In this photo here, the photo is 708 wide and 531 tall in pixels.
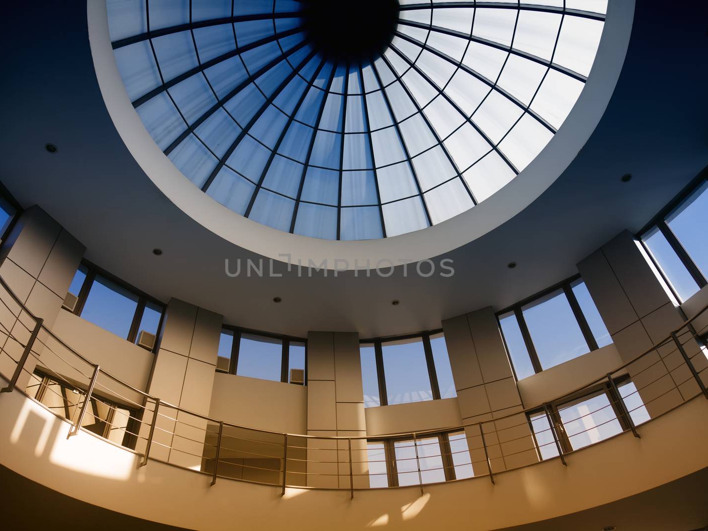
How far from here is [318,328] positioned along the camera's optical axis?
17079mm

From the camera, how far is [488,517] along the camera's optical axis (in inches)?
387

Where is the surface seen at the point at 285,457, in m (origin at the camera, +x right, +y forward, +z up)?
(-1.33, 9.75, -3.69)

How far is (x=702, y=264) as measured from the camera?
499 inches

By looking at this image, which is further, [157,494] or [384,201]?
[384,201]

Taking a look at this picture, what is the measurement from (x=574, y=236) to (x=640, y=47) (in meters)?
5.48

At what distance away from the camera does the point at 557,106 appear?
42.2 feet

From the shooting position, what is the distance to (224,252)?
13.9 metres

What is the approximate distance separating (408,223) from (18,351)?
10543 mm

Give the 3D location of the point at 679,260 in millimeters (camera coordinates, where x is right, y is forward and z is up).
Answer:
(8324, 13260, 140)

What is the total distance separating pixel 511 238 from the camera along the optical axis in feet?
45.9

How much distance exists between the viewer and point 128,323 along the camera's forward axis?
47.6 feet

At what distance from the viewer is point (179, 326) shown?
49.7ft

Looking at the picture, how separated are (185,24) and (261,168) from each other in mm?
4318

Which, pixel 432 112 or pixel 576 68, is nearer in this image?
pixel 576 68

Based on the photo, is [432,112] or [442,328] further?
[442,328]

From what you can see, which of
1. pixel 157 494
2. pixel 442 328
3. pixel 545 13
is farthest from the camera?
pixel 442 328

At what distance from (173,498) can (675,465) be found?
8405 millimetres

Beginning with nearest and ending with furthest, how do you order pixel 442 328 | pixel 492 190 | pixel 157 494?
pixel 157 494, pixel 492 190, pixel 442 328

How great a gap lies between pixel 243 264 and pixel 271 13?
261 inches

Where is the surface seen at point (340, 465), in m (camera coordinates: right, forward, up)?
(-0.40, 14.22, -5.60)

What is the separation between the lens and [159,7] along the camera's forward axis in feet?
37.0

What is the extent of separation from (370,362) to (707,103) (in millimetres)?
11488
